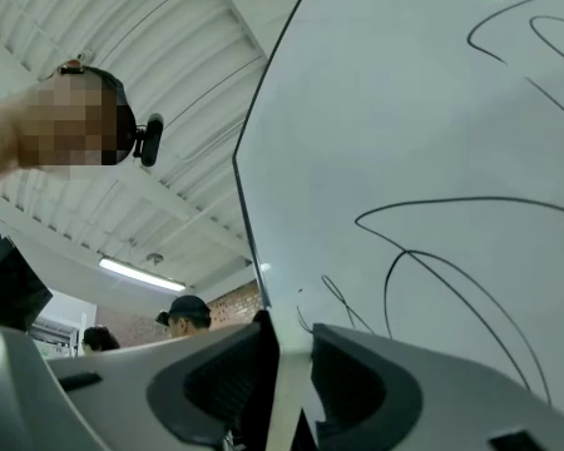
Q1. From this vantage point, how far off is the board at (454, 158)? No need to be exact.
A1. It's about 0.08 meters away.

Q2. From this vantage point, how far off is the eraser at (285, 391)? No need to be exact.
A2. It's about 0.09 meters away.

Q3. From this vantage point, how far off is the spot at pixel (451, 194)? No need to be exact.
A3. It's about 0.08 meters away.

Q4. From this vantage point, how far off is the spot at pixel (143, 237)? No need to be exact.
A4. It's about 2.18 meters away.

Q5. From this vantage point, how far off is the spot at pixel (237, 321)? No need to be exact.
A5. It's about 2.66 meters away.

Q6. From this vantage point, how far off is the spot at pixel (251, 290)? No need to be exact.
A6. It's about 2.85 meters away.

